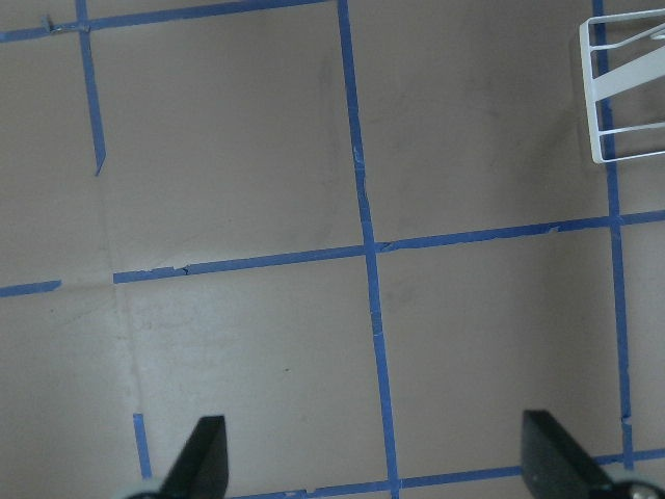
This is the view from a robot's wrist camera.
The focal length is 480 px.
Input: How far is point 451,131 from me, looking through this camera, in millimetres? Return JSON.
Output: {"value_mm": 460}
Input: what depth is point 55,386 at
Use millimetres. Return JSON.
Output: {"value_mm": 476}
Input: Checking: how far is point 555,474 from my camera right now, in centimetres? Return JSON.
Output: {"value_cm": 12.2}
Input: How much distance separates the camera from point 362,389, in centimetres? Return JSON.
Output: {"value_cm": 48.0}
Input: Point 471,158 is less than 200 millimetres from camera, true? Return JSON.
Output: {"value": false}
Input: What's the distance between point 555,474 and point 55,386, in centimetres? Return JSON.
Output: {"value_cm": 49.5}
